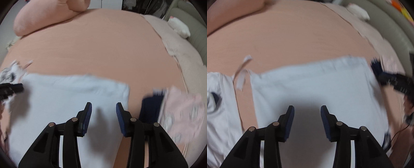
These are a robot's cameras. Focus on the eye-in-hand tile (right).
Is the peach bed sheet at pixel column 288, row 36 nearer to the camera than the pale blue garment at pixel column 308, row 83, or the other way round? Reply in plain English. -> The pale blue garment sits closer.
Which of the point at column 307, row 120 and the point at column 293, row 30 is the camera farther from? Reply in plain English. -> The point at column 293, row 30 sits farther back.
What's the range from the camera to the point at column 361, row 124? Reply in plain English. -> Approximately 17.2 cm.
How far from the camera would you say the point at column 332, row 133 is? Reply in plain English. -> It's about 6.5 cm away.
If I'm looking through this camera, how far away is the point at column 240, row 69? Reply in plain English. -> Close to 14.5 cm.
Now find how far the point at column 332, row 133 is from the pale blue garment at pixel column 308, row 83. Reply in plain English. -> I get 12.1 cm.
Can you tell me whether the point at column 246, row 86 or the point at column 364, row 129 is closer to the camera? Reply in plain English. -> The point at column 364, row 129 is the nearer one.
